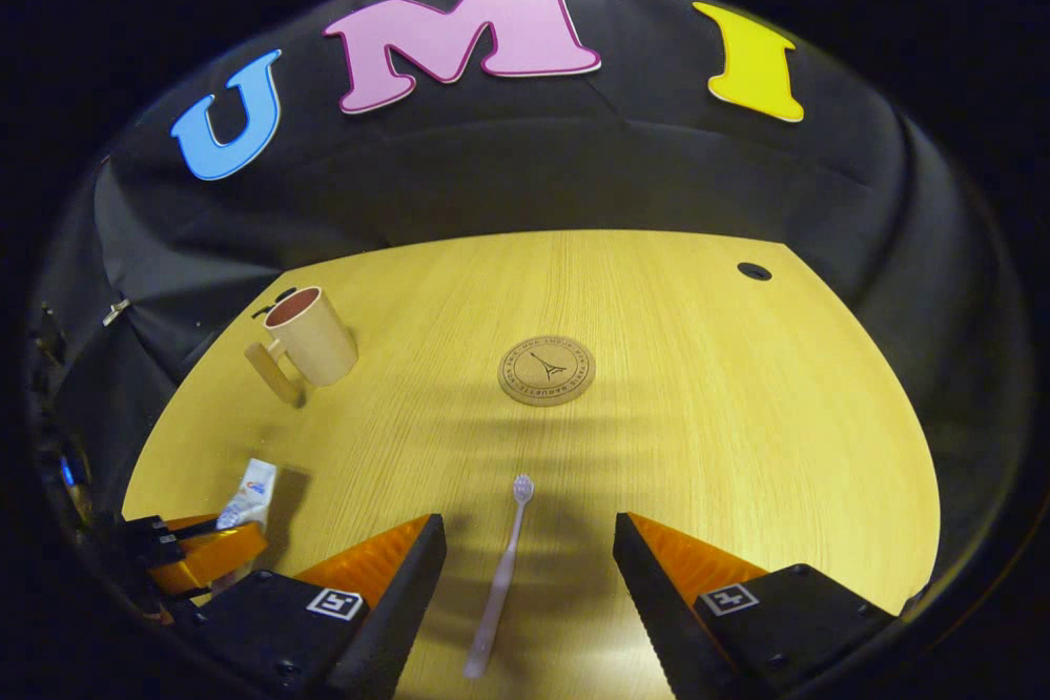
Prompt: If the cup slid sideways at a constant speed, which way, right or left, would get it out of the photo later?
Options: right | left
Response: right

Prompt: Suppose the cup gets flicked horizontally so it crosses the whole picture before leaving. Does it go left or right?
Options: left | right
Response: right

